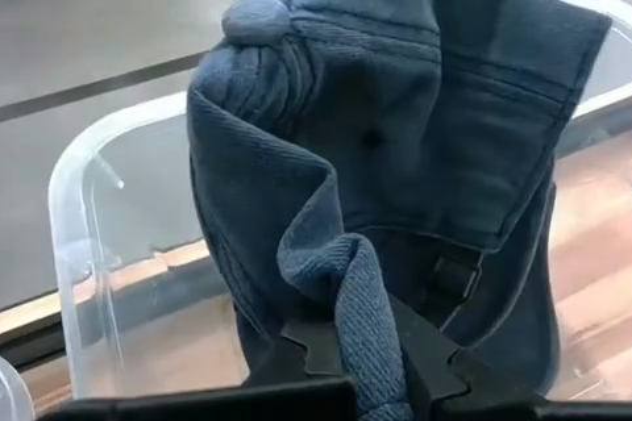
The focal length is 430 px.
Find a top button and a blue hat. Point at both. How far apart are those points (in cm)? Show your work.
Top button: pixel (254, 21), depth ≈ 12.7 cm
Blue hat: pixel (381, 109), depth ≈ 14.9 cm
Offset in the image plane ≈ 4.5 cm
Depth offset = 14.9 − 12.7 = 2.2 cm
Straight-line distance = √(offset in the image plane² + depth offset²) = √(4.5² + 2.2²) = 5.0 cm
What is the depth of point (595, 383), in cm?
26.1
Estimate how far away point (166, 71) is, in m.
1.541
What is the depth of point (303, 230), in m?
0.099
